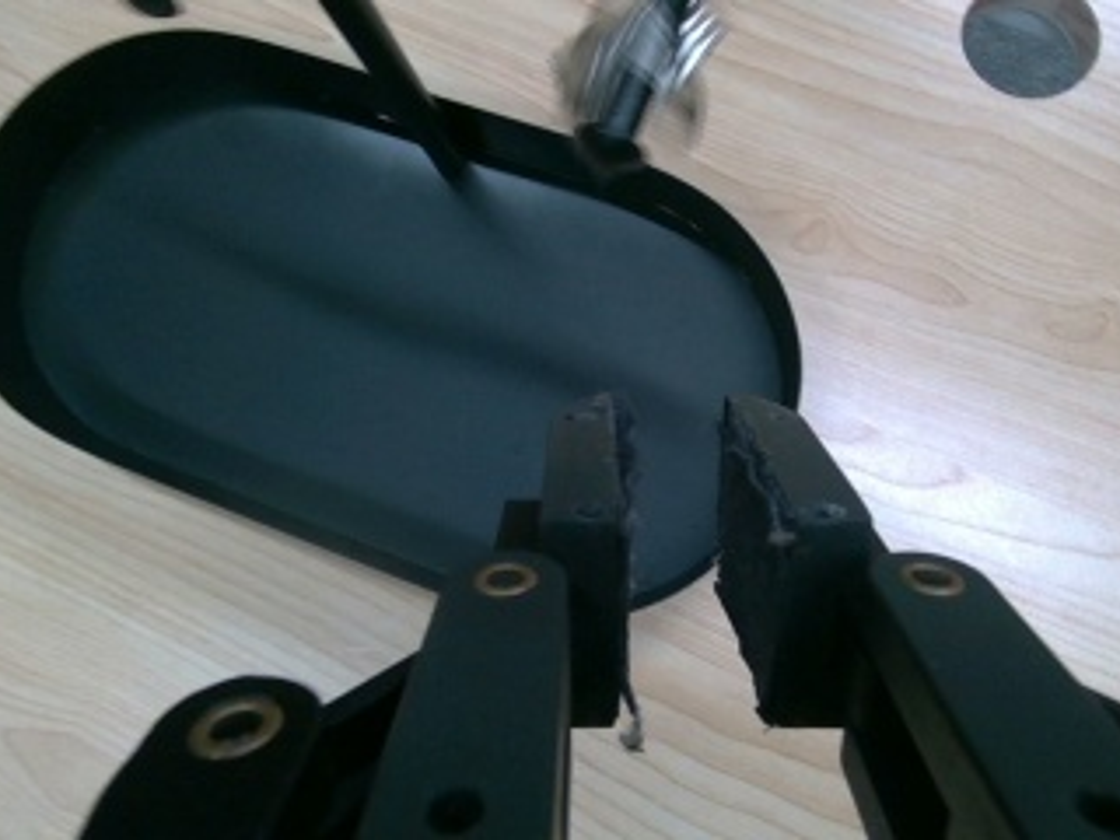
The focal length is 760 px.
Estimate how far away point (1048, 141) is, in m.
0.27
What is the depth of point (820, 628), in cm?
8.0
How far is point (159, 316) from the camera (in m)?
0.28
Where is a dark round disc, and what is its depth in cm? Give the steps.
Position in the image: (1030, 40)
Edge pixels: (964, 49), (1097, 49)
Size in pixels = 1097 - 964 = 133 px
Real size ≈ 4.7 cm
Distance from the camera = focal length * real size / size in pixels = 760 * 4.7 / 133 = 26.9 cm
